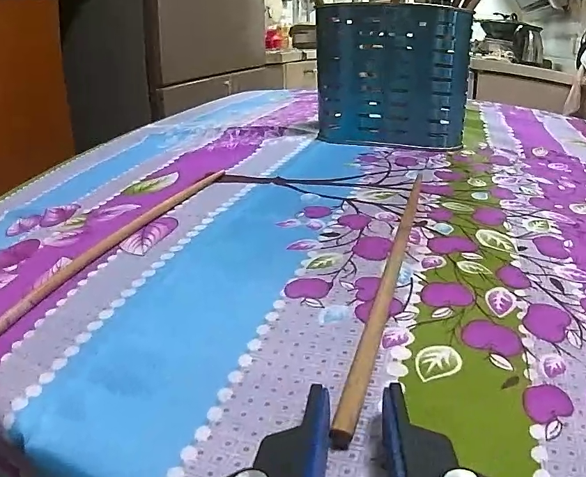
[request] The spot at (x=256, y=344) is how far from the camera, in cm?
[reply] 16.1 cm
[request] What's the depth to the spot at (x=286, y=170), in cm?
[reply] 35.0 cm
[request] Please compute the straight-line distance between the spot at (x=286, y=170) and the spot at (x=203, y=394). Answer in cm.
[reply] 23.8 cm
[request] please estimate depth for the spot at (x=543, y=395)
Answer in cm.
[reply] 12.1 cm
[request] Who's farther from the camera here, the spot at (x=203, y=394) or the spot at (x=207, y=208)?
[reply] The spot at (x=207, y=208)
